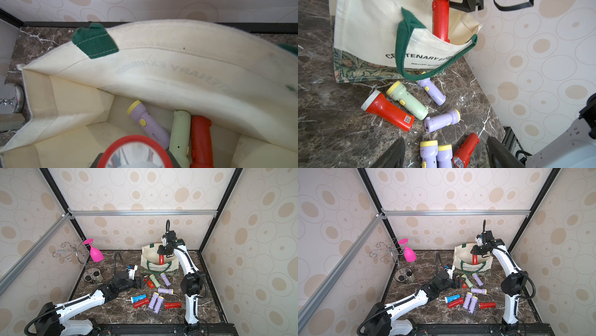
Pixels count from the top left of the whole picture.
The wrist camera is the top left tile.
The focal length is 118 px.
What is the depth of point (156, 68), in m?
0.145
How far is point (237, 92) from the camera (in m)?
0.116
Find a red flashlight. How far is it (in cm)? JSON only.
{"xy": [202, 155], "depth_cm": 21.5}
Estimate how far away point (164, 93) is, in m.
0.208
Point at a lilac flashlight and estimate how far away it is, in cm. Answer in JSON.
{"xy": [148, 123], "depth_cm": 26.4}
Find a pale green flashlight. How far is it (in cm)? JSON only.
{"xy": [180, 133], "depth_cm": 23.7}
